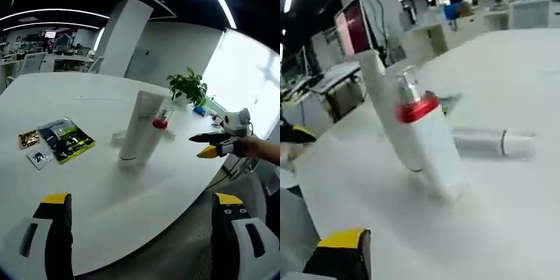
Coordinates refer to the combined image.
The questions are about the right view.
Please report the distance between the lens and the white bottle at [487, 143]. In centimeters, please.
roughly 27.2 centimeters

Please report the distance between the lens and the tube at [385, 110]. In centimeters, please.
roughly 22.8 centimeters

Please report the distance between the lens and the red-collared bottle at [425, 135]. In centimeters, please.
roughly 19.3 centimeters

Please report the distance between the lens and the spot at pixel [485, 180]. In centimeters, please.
roughly 25.2 centimeters

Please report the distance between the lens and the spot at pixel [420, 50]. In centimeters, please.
roughly 375.1 centimeters

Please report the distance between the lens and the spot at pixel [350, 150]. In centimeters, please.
roughly 47.2 centimeters

